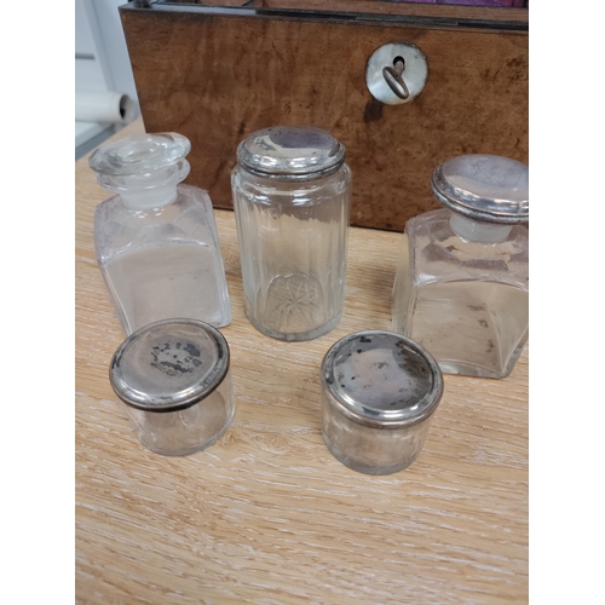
The clear glass bottle at pixel (470, 269) lies at roughly 330 millimeters from the camera.
Of the spot at (86, 343) and the spot at (288, 484), the one nearer the lens is the spot at (288, 484).
Comparing the ribbed glass jar at pixel (292, 230) and the spot at (343, 381), the smaller distance from the camera belongs to the spot at (343, 381).
The metal keyhole plate at pixel (408, 73) is at a depth of 373 millimeters.
The range from the camera to the spot at (97, 464) is 325 millimeters.
